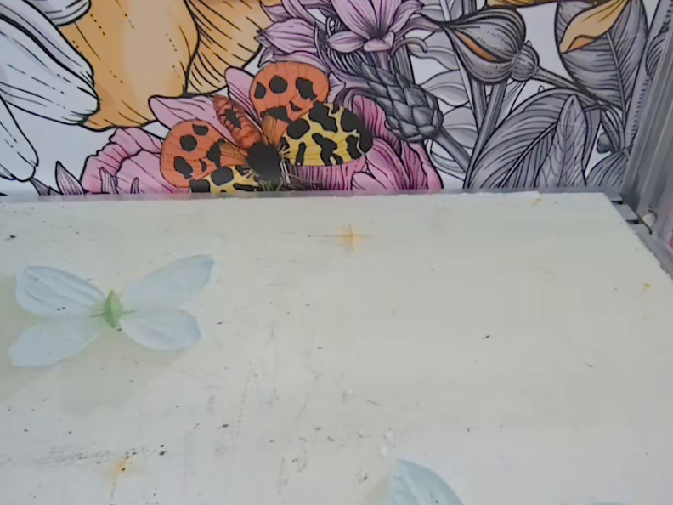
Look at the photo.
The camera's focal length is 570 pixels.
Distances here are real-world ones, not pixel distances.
Compute the norm of the vector from the spot at pixel (176, 444) to the spot at pixel (48, 145).

roughly 0.268 meters

Can you tell how far the spot at pixel (269, 41) is from the camera?

roughly 0.410 meters

Is the spot at pixel (363, 479) nearer than 0.092 meters to the camera or not?

no

Let me know the depth of the spot at pixel (48, 160).

roughly 0.445 meters

